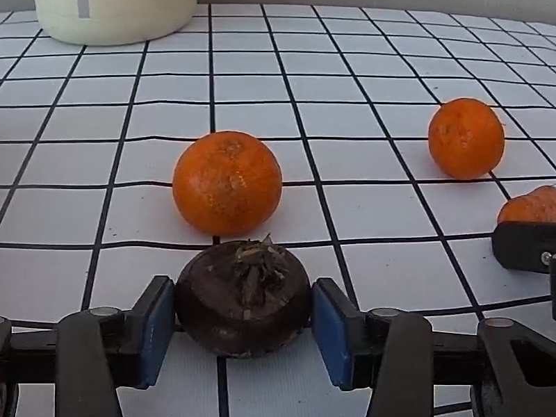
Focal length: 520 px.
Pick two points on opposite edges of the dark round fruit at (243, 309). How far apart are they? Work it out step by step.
True size ≈ 3.4 cm
Edge pixels: (243, 240), (243, 356)
Size in the image = 356 − 240 = 116 px
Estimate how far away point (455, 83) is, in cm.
34.2
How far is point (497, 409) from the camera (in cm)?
6.7
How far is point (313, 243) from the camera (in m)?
0.205
